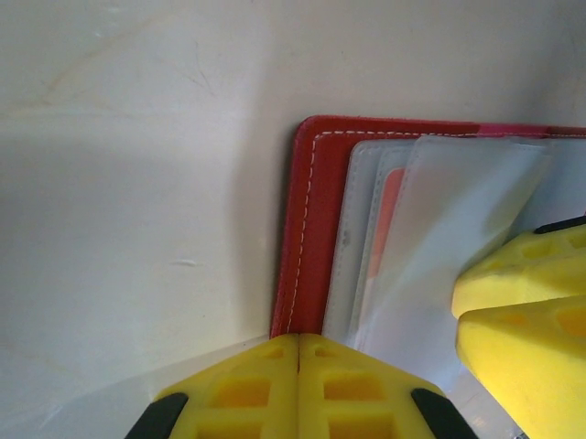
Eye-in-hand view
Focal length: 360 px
How far from pixel (x=192, y=25) is pixel (x=116, y=259)? In m, please.
Answer:
0.042m
How far are pixel (x=232, y=286) and pixel (x=311, y=342) from each other? In m, please.
Answer:
0.023m
which is nearer, pixel (x=192, y=25) or pixel (x=311, y=342)
Answer:
Pixel (x=192, y=25)
depth from camera for pixel (x=116, y=259)
In m, please.
Answer:
0.064m
